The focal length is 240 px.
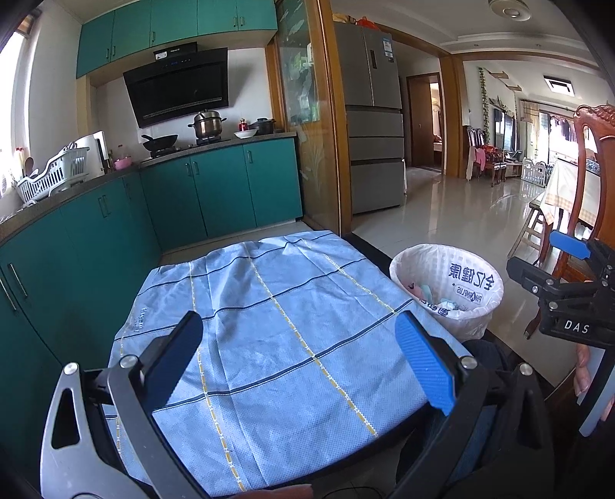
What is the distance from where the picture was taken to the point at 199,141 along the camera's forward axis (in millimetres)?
1741

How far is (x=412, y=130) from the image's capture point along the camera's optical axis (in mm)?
4145

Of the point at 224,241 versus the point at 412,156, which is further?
the point at 412,156

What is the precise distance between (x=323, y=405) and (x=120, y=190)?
1463 mm

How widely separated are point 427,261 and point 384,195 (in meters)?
1.72

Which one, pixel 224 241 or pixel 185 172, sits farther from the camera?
pixel 224 241

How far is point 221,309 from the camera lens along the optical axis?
403 millimetres

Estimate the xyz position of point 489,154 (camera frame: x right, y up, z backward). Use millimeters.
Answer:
(3359, 1616, -2878)

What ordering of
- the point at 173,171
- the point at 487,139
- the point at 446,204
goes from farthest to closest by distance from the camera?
1. the point at 487,139
2. the point at 446,204
3. the point at 173,171

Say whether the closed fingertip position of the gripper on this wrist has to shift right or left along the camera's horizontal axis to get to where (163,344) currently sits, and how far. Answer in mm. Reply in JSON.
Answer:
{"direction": "left", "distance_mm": 54}

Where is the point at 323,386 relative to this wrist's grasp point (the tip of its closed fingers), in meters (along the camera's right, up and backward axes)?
(0.033, -0.142, -0.130)

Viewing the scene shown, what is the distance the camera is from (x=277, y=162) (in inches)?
72.19

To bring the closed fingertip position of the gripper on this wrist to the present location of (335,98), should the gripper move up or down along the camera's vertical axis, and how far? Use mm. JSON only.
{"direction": "up", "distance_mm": 934}

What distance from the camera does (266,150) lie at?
1.77 m

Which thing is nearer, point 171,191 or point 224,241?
point 171,191

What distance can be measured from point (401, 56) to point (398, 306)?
5.24 meters

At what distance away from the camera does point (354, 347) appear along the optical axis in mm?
313

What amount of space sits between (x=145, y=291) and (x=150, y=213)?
1417mm

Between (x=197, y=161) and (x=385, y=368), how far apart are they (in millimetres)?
1786

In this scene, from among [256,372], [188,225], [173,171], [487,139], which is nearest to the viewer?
[256,372]

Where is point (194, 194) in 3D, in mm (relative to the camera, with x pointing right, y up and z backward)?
(-803, 408, -1689)

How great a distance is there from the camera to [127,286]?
96.9cm

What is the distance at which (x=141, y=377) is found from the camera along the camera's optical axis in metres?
0.06

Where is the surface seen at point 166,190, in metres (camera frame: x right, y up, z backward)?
(-1.009, 0.438, -1.584)

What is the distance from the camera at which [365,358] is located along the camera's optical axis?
0.29 metres

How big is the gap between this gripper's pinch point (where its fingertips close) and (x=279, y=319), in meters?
0.27

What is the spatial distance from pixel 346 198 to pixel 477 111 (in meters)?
4.24
